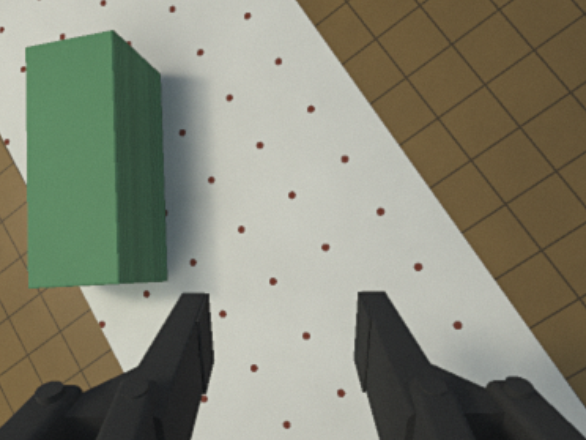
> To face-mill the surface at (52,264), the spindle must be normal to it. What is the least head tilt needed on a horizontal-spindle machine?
90 degrees.
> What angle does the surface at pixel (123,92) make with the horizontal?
90 degrees.
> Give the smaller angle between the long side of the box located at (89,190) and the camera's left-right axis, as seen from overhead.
87 degrees.
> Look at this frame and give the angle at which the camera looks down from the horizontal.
77 degrees.
